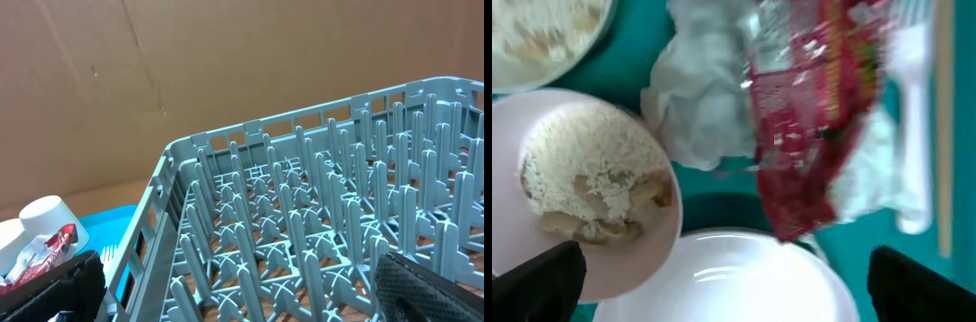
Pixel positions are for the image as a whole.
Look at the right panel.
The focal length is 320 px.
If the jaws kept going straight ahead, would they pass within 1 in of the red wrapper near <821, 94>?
no
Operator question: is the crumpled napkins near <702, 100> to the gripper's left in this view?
yes
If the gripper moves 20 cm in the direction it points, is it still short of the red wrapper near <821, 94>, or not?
no
